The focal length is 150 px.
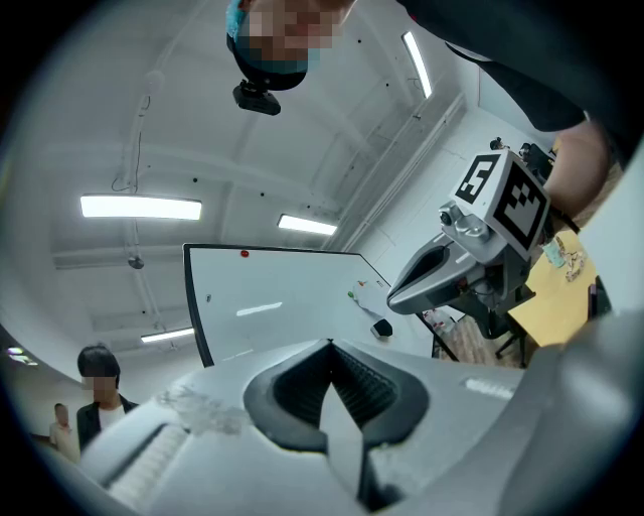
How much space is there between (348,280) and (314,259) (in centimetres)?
23.0

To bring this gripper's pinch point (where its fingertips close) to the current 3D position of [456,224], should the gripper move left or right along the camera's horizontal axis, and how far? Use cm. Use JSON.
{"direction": "right", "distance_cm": 12.7}

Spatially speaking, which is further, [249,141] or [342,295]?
[249,141]

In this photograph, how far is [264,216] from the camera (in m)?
2.723

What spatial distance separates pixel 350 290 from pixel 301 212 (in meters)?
2.756

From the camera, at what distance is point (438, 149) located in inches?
100.29

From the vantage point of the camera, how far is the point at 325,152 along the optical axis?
8.097ft

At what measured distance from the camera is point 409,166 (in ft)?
9.603

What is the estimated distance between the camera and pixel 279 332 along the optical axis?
0.385 m

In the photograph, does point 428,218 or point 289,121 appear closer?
point 289,121

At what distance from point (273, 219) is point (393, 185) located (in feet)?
9.319

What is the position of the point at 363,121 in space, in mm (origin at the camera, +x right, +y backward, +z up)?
(738, -2308, 2730)

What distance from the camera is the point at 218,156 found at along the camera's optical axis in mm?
1589

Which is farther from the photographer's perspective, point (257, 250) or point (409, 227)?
point (409, 227)

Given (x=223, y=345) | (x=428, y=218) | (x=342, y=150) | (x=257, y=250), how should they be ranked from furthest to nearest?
(x=428, y=218), (x=342, y=150), (x=257, y=250), (x=223, y=345)

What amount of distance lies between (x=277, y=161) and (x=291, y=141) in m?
0.395

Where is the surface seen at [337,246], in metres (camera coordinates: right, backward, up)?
(0.319, -4.120, 0.399)

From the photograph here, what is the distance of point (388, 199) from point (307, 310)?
368.4cm

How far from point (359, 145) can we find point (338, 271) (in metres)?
3.146

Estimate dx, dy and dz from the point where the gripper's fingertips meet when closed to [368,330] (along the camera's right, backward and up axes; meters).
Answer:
(0.176, -0.500, -0.244)

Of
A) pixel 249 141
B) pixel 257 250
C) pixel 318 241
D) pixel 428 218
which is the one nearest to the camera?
pixel 257 250

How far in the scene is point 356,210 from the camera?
3699 mm

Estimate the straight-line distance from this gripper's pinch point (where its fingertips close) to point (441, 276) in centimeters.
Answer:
10.7

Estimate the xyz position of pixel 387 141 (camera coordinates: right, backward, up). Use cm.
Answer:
(145.0, -288.0, 280.2)

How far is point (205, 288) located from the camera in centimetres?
34.5

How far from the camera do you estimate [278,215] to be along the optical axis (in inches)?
113.72

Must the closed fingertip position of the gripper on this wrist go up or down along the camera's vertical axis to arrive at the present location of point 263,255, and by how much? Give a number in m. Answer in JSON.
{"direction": "up", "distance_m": 0.076}
